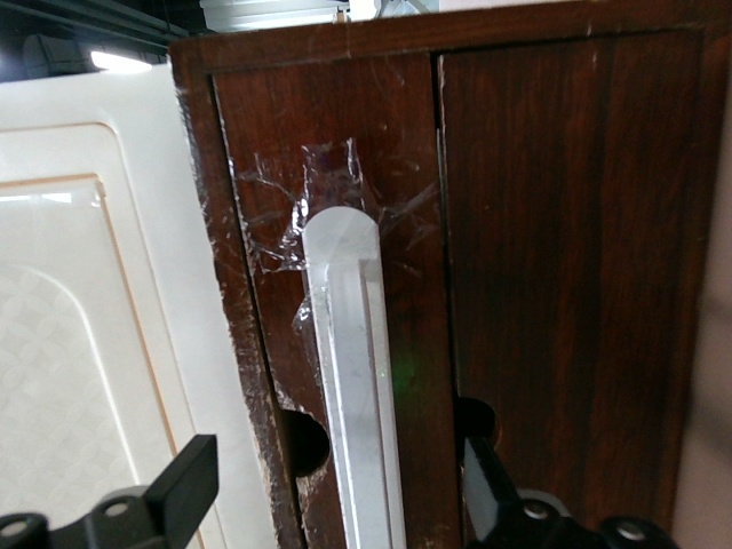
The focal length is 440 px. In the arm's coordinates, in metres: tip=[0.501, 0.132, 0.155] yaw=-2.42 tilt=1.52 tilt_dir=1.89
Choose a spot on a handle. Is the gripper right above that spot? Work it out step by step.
Handle: at (349, 342)
Spot straight below the gripper: (347, 421)
Gap right in the image ~ -0.028 m
Gap up in the image ~ 0.011 m
Image right, in the arm's axes = (cos(yaw), sin(yaw)) = (cos(-2.42), sin(-2.42)) = (-0.751, -0.661)
Image up, in the arm's axes = (-sin(yaw), cos(yaw)) = (0.661, -0.751)
Move = gap right * image right + gap up * image up = -0.028 * (-0.751, -0.661) + 0.011 * (0.661, -0.751) = (0.028, 0.010) m
Goal = tip + move = (0.501, 0.132) + (0.028, 0.010) = (0.529, 0.142) m
Length of the move = sqrt(0.028**2 + 0.010**2) = 0.030 m
Lined up (within 0.02 m)? 0.030 >= 0.02, so no
